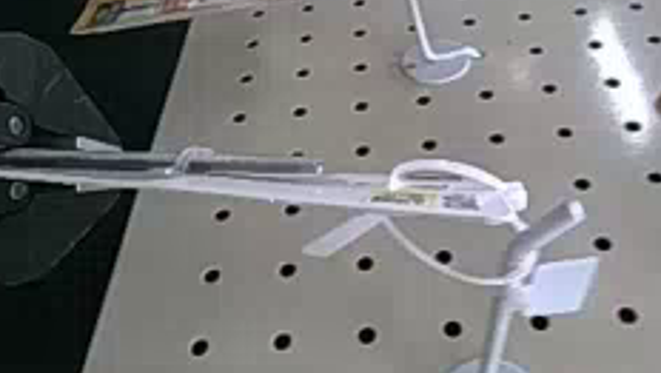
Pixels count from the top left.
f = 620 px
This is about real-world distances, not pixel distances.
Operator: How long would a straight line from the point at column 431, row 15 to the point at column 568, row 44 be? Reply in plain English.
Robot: The distance is about 74 mm.
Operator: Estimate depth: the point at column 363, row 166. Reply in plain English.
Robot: Looks like 263 mm.
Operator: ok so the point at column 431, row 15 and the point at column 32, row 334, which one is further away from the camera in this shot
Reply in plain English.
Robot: That would be the point at column 431, row 15.
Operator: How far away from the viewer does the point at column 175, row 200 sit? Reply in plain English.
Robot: Around 267 mm.
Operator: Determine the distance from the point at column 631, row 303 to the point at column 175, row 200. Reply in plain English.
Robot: About 181 mm.
